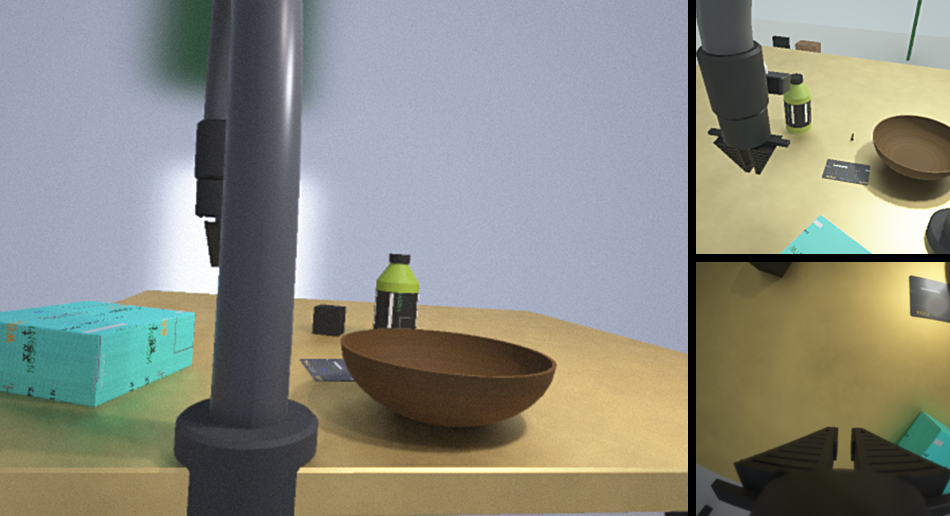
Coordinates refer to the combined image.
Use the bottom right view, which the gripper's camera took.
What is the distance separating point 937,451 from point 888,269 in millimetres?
216

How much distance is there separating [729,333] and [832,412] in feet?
0.576

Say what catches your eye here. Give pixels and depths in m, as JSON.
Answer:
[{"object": "card", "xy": [937, 300], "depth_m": 0.149}]

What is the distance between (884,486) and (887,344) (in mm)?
171

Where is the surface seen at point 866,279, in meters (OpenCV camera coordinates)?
(0.046, -0.126, 0.159)

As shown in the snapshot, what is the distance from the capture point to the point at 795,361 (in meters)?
0.195

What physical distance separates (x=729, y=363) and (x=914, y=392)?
0.247 meters

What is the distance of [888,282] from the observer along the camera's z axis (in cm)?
15.6

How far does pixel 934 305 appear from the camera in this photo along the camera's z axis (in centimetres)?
15.2

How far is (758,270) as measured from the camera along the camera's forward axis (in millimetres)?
172

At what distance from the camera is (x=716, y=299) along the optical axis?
0.189m

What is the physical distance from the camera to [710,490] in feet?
5.713

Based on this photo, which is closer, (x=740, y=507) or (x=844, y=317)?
(x=740, y=507)

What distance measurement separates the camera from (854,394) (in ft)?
0.638

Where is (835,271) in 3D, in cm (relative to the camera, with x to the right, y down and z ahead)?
(1.0, -13.6, 16.2)

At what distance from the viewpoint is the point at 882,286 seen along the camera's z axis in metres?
0.158
